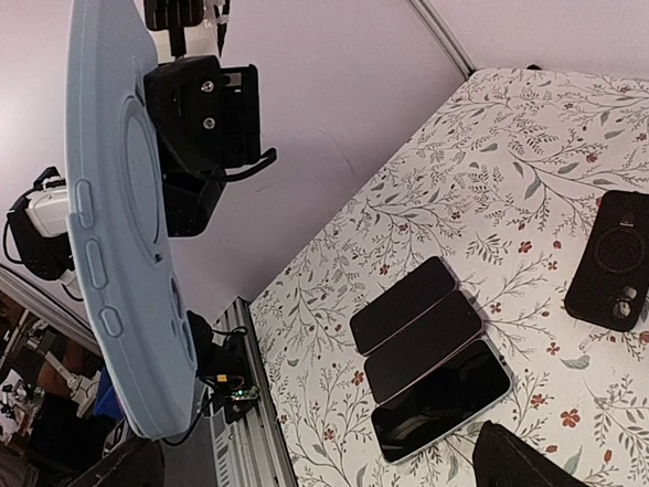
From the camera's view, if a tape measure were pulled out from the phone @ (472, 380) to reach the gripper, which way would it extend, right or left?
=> left
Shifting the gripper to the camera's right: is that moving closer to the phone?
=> yes
